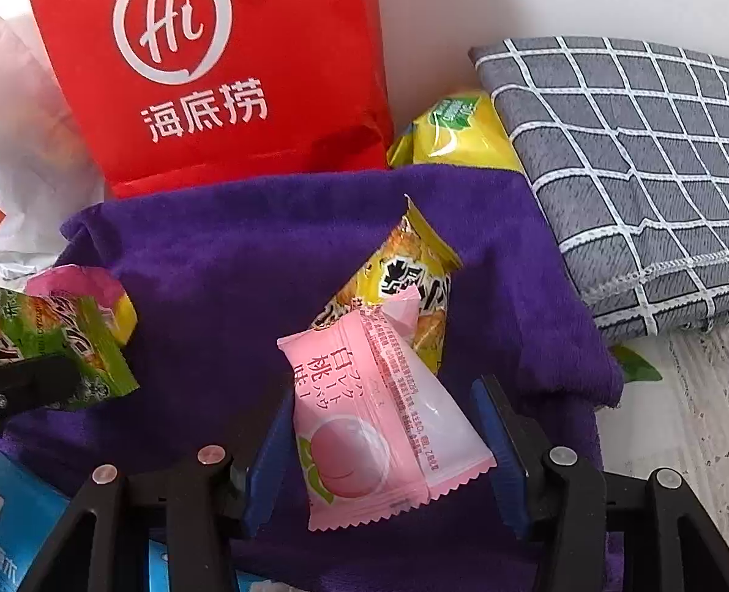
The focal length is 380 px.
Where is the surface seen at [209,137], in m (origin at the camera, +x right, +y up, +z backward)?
(-0.103, 0.102, -0.216)

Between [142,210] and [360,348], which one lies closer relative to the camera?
[360,348]

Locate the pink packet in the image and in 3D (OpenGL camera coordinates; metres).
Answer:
(380, 421), at (0.004, -0.035, -0.101)

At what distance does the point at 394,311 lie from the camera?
128 millimetres

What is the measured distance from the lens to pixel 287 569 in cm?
9.0

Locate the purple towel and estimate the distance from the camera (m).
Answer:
(256, 249), 0.233 m

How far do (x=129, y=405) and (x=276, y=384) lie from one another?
0.13 metres

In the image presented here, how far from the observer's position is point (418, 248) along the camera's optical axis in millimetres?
140

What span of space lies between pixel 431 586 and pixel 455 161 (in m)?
0.22

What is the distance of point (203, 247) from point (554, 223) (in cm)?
22.0

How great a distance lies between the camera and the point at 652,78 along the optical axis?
19.3 cm

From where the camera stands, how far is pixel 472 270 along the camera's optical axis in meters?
0.20

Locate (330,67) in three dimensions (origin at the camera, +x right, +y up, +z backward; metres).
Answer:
(-0.020, 0.125, -0.179)

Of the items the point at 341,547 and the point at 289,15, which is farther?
the point at 289,15

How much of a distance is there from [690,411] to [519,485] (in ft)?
0.45

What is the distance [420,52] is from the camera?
0.846ft

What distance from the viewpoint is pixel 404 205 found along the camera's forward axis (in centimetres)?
21.9

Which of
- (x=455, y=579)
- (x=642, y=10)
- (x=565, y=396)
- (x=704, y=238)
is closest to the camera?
(x=455, y=579)

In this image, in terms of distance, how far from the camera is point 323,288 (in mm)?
204
